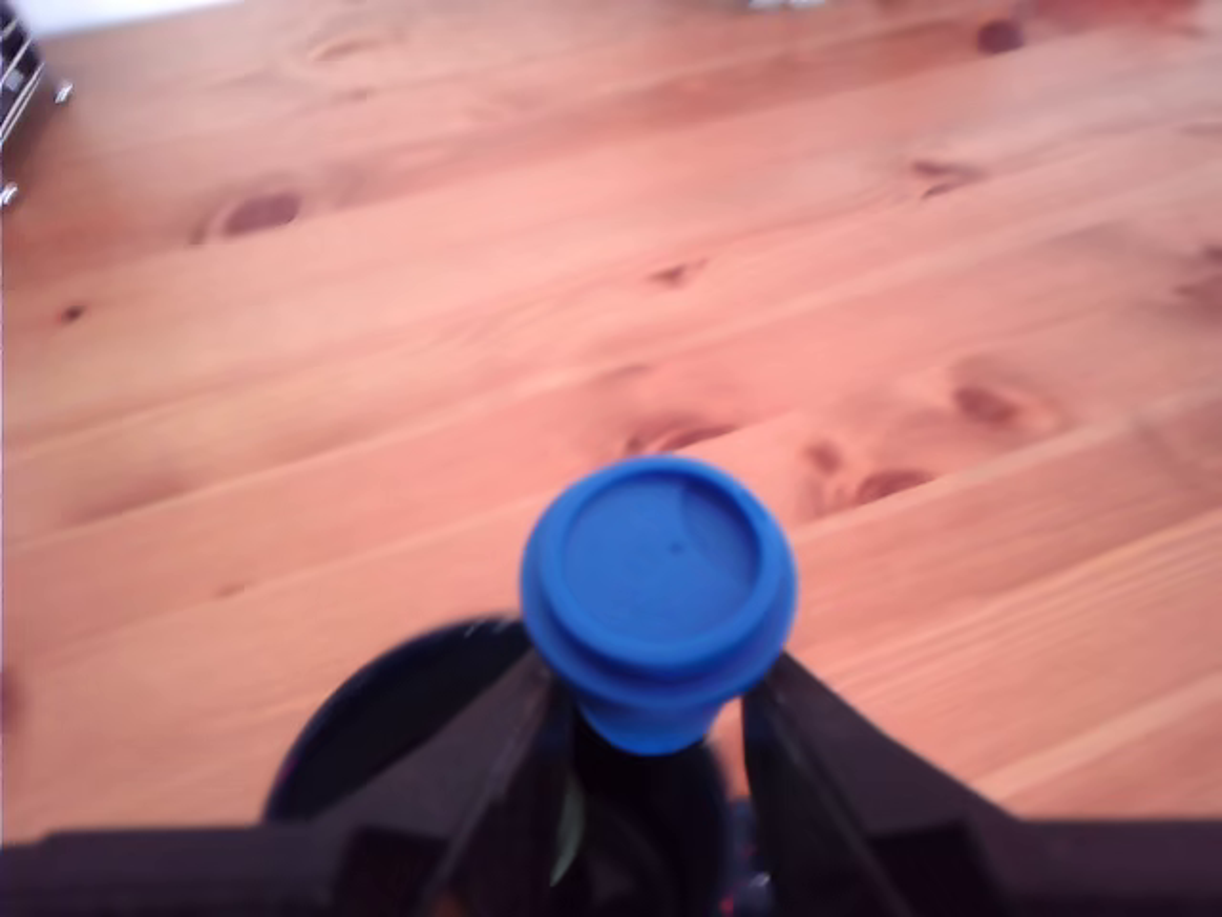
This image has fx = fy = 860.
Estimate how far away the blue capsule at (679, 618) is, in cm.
11.2
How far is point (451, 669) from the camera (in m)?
0.175
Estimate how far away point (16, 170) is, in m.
0.433
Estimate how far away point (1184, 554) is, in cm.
28.6
